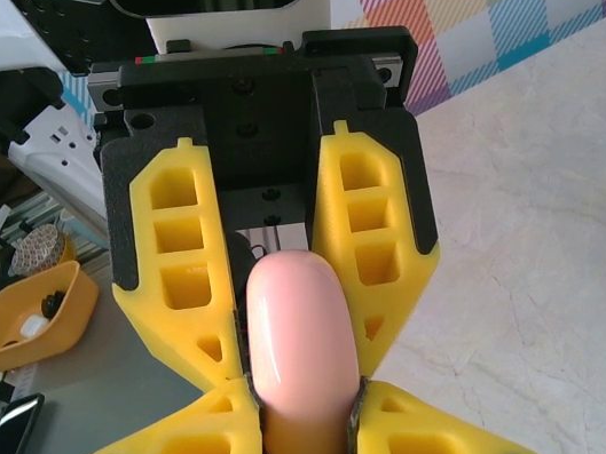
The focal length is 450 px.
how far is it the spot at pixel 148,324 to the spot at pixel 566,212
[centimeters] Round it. 50
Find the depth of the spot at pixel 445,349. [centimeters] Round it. 44
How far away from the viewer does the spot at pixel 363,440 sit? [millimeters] 66
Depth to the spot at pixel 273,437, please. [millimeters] 78
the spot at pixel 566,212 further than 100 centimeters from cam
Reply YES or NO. NO.
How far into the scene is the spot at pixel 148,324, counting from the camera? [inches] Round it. 4
